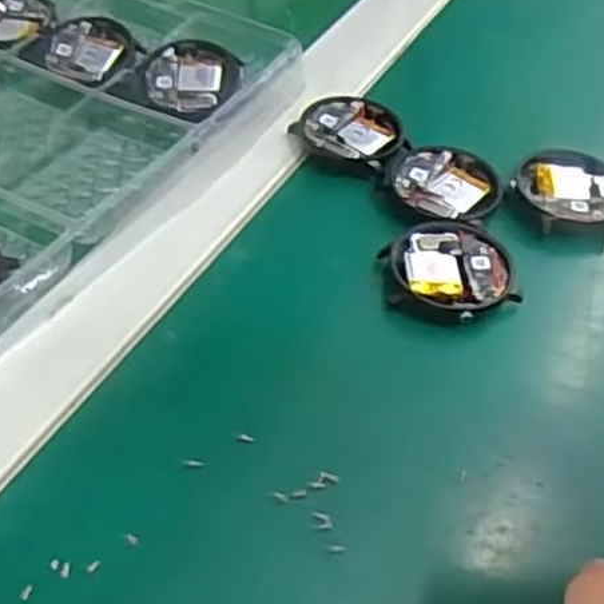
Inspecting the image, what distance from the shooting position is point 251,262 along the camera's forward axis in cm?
30.7

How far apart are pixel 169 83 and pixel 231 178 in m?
0.060

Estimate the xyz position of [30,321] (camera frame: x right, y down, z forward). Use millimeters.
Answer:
(-94, 7, 275)

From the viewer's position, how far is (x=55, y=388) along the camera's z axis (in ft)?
0.865

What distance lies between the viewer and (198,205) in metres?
0.324

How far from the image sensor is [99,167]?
1.089 feet

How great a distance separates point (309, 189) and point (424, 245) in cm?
5.8

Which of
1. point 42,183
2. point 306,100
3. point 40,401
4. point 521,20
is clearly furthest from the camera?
point 521,20

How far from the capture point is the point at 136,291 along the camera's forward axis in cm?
29.6

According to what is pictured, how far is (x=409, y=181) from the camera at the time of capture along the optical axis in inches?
12.92

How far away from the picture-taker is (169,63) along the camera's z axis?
36.5 centimetres

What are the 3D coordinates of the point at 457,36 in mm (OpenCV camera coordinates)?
(138, -236, 719)

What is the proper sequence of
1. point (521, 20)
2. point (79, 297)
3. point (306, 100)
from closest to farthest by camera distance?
point (79, 297) → point (306, 100) → point (521, 20)

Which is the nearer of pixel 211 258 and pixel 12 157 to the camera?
pixel 211 258

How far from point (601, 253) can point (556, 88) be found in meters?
0.486

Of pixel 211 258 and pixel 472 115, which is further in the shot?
pixel 472 115

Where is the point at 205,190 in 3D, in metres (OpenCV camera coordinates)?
(-0.040, -0.046, 0.329)

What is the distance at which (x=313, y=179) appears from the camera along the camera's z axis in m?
0.340

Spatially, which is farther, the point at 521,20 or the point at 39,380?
the point at 521,20

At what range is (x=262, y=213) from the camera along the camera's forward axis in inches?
12.82

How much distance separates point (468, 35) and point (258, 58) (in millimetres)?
398

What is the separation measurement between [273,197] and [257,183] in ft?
0.035

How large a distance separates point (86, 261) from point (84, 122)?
94mm
